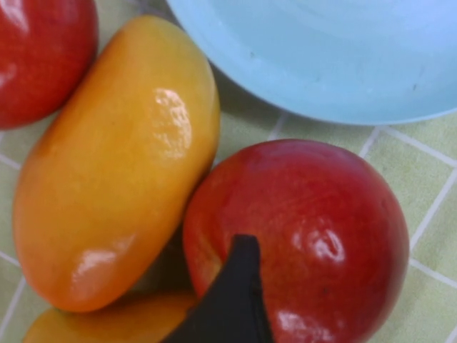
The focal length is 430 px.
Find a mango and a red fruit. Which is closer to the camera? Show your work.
Mango: at (122, 158), depth ≈ 15.5 cm
Red fruit: at (307, 215), depth ≈ 13.0 cm
Comparison: 13.0 < 15.5
Closer: red fruit
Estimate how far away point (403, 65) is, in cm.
18.1
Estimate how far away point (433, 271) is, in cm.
20.3
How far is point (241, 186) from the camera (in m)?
0.141
